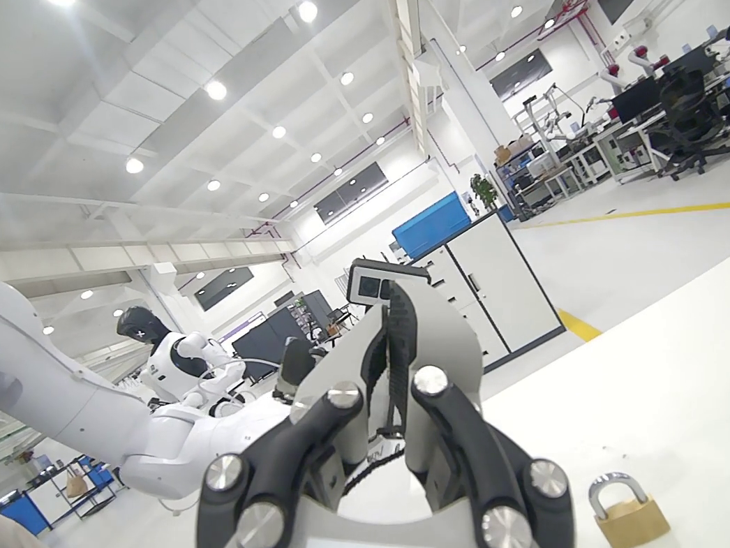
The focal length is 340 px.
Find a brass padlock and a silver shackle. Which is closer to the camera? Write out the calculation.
Brass padlock: at (633, 522), depth ≈ 22.3 cm
Silver shackle: at (608, 479), depth ≈ 25.3 cm
Depths: 22.3 < 25.3
Answer: brass padlock
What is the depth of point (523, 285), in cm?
210.6
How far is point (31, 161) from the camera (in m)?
3.323
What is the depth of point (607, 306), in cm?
213.2
